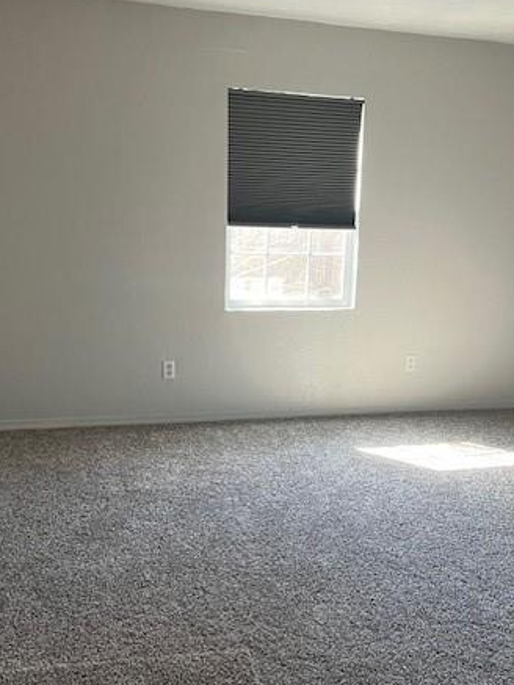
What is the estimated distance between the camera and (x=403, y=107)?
14.5 ft

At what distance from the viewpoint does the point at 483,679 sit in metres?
2.09

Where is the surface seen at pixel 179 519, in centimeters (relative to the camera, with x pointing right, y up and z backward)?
(-35, -79, -311)

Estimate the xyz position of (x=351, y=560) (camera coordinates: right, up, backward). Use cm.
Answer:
(38, -88, -280)

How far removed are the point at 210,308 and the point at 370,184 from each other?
1295 mm

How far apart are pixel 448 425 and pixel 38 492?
2628 millimetres

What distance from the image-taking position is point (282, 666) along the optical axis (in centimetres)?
212

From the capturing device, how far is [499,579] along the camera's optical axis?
2686 millimetres

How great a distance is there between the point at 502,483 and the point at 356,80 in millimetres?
2553

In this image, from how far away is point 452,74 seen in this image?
4.47 m

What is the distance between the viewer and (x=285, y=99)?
4276mm

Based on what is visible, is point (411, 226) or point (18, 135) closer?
point (18, 135)

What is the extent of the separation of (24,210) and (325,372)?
6.91ft

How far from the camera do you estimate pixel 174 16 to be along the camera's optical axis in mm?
4005

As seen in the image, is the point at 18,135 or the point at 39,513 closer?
the point at 39,513

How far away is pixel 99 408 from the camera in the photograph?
4.32 m

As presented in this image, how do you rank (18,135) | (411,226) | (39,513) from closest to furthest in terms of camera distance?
(39,513) < (18,135) < (411,226)

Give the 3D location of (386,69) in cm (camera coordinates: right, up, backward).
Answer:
(81, 170, -436)

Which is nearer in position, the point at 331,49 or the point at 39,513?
the point at 39,513

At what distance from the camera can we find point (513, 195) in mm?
4711

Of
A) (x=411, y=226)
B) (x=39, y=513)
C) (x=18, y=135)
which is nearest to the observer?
(x=39, y=513)

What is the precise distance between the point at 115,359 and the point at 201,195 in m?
1.13

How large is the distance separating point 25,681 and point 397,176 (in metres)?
3.59
